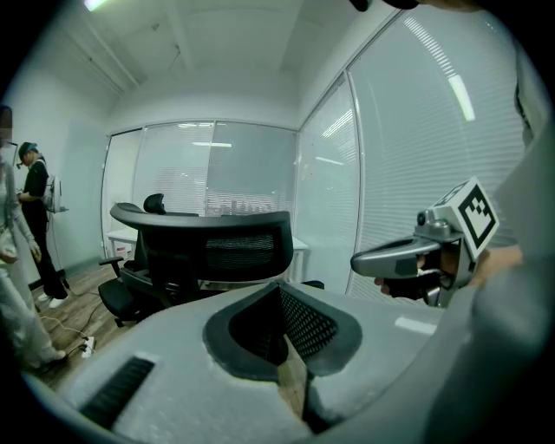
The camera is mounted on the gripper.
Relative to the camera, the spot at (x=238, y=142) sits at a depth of 5 ft.
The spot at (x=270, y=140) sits 6 ft from the camera.
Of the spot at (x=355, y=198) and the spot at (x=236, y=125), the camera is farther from the spot at (x=236, y=125).
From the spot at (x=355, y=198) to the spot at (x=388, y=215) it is 1 ft.
